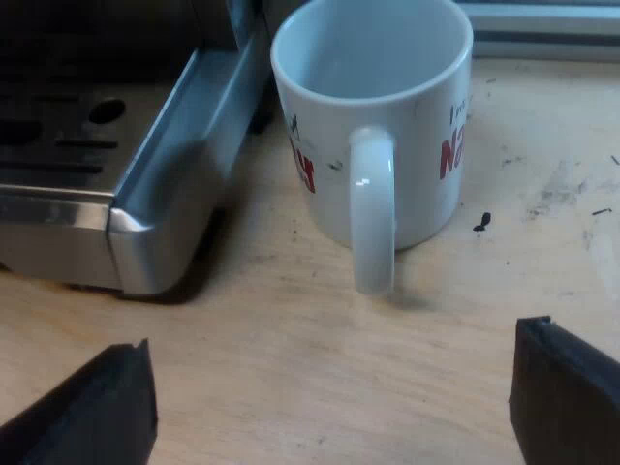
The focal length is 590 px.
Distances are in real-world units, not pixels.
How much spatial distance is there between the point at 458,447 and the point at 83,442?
0.180 metres

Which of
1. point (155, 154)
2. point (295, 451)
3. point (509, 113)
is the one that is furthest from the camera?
point (509, 113)

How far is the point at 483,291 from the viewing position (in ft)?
0.897

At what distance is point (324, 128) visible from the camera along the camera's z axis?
23.9cm

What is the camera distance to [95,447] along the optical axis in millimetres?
84

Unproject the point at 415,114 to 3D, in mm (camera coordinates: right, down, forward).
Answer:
(38, -50, 232)

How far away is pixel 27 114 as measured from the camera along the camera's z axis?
12.04 inches

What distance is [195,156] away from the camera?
280 mm

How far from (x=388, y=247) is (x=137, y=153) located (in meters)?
0.126

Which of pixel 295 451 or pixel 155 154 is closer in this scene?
pixel 295 451

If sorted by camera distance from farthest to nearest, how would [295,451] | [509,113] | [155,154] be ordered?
1. [509,113]
2. [155,154]
3. [295,451]

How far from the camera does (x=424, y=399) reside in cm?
24.5

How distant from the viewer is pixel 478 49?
376 millimetres

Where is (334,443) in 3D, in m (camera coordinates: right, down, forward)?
(0.006, 0.080, 0.238)

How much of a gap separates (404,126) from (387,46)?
0.225 ft

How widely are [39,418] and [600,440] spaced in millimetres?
75

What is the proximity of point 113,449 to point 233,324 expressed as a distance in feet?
0.623

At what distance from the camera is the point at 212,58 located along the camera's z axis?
32.0 cm

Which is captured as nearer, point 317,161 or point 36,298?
point 317,161

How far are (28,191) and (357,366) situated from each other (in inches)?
6.55

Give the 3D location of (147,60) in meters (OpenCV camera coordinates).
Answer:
(-0.092, -0.099, 0.322)

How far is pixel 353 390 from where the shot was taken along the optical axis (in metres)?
0.251

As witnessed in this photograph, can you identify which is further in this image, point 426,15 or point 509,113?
point 509,113
